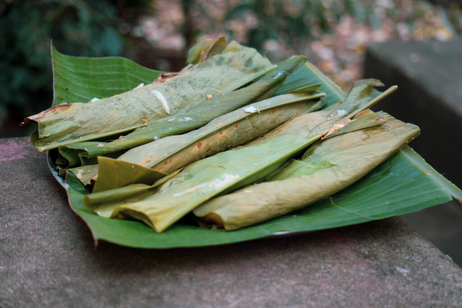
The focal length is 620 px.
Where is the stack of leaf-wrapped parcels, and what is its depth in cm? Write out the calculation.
Position in the image: (218, 141)
Opposite edges: (34, 145), (419, 132)
Size in pixels = √((419 − 34)² + (145 − 132)²) = 385 px
Actual size ≈ 27.4 cm
Distance from the camera = focal length × actual size / size in pixels = 620 × 27.4 / 385 = 44.1 cm
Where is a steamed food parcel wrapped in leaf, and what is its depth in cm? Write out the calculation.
Position in the image: (243, 161)
Opposite edges: (95, 209), (393, 87)
Size in pixels = √((393 − 95)² + (209 − 87)²) = 322 px
Actual size ≈ 21.7 cm
Distance from the camera = focal length × actual size / size in pixels = 620 × 21.7 / 322 = 41.8 cm
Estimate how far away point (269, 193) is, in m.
0.39
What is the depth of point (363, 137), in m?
0.44
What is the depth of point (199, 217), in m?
0.39
